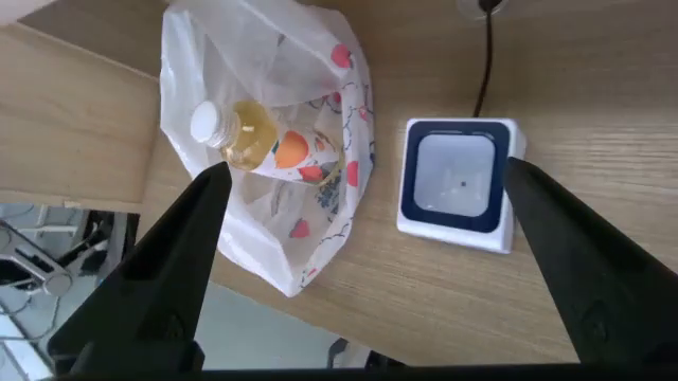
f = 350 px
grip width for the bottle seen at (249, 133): 6 cm
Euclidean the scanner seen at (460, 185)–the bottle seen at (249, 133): 19 cm
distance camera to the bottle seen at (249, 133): 32 cm
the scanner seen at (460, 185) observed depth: 29 cm
